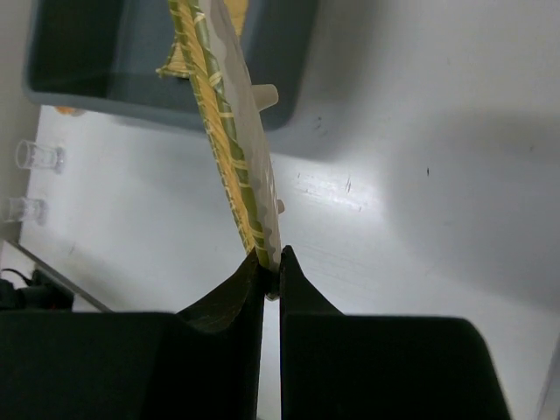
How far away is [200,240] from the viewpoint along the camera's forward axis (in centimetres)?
53.9

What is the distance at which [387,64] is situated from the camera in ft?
1.314

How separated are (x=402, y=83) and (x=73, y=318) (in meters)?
0.417

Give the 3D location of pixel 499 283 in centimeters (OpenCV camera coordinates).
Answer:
(20.6, 7.4, 33.2)

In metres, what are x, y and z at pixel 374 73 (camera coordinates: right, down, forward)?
(0.104, -0.160, 0.408)

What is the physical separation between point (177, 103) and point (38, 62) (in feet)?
0.830

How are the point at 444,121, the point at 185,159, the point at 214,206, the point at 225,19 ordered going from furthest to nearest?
1. the point at 185,159
2. the point at 214,206
3. the point at 444,121
4. the point at 225,19

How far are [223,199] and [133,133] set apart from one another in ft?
0.858

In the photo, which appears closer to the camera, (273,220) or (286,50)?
(273,220)

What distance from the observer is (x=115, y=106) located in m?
0.430

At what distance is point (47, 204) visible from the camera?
798mm

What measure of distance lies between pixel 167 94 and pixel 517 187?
20.99 inches

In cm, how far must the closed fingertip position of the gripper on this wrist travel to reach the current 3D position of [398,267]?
27.2

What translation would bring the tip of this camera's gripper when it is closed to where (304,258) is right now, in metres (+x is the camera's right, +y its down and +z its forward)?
(0.028, 0.047, 0.295)

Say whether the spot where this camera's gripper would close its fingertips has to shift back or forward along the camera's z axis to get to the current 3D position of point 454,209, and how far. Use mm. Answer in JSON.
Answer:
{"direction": "forward", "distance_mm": 207}

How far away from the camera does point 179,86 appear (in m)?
0.574

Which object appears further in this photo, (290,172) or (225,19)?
(290,172)

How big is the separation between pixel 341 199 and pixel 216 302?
13.70 inches

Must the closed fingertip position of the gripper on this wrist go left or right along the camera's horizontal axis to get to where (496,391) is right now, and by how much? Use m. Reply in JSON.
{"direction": "right", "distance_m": 0.024}

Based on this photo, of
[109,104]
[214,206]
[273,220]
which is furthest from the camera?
[214,206]

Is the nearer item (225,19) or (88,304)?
(225,19)

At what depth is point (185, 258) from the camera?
21.81 inches

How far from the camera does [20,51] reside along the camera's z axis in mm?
863

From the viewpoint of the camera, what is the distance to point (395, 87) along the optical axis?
39.5cm

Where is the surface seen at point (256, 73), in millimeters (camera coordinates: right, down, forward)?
(-32, -139, 356)

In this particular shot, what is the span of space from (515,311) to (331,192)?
0.746ft

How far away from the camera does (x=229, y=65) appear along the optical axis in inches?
3.75
